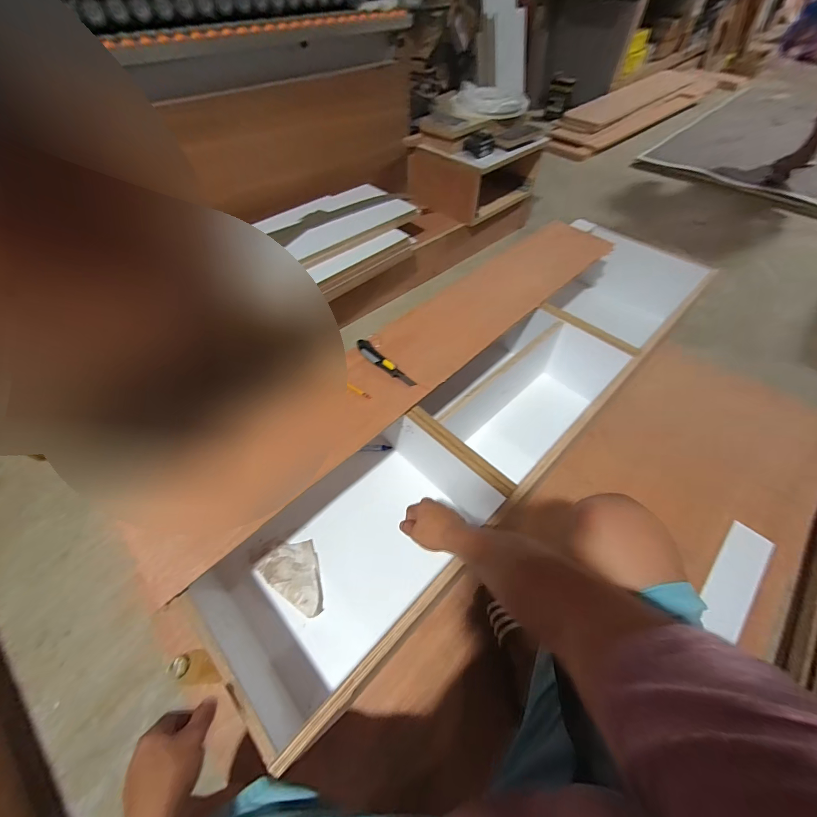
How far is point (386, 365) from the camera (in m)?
0.834
